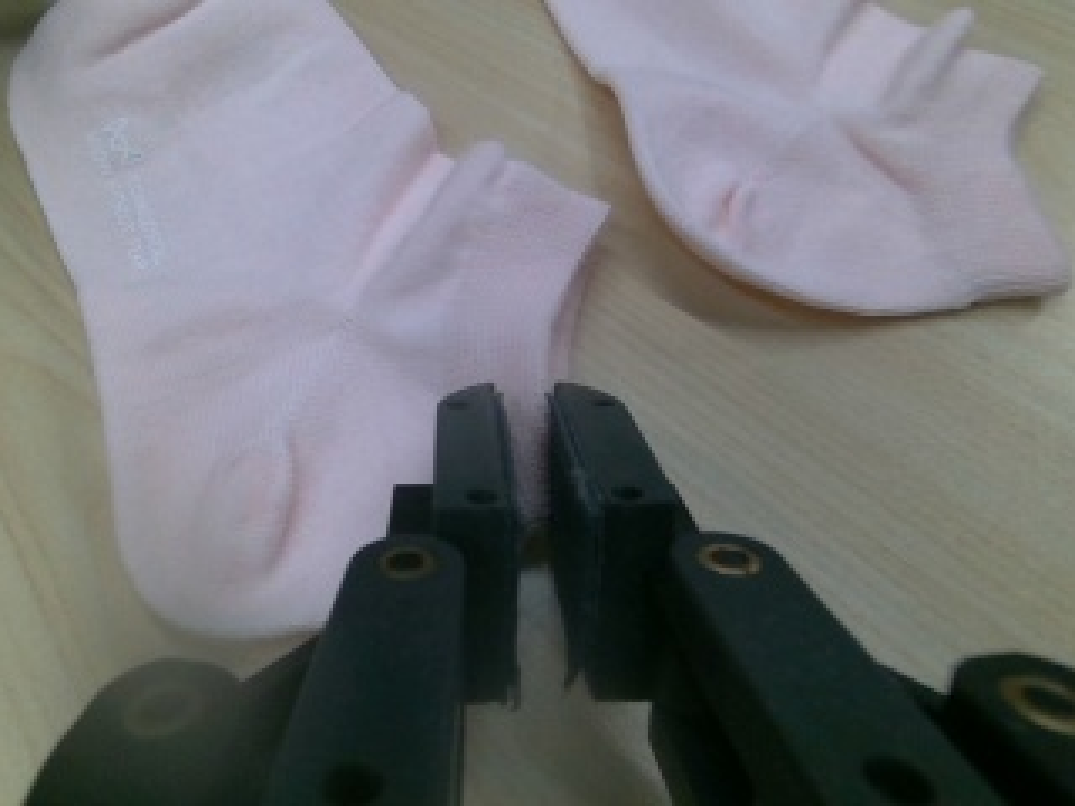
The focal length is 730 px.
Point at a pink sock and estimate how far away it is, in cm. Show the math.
Pixel: (324, 273)
Edge pixels: (88, 338), (603, 208)
Size in pixels = √((603 − 88)² + (338 − 208)²) = 531 px
Real size ≈ 9.5 cm
Depth = focal length × real size / size in pixels = 730 × 9.5 / 531 = 13.1 cm
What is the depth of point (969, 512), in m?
0.109
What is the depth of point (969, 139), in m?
0.149
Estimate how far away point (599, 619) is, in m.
0.075
